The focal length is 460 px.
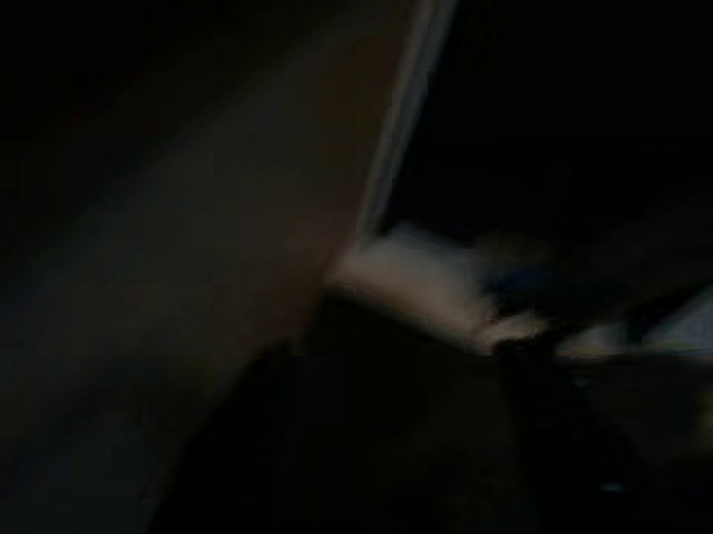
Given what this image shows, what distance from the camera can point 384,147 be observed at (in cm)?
86.1

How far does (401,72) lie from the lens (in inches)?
26.08
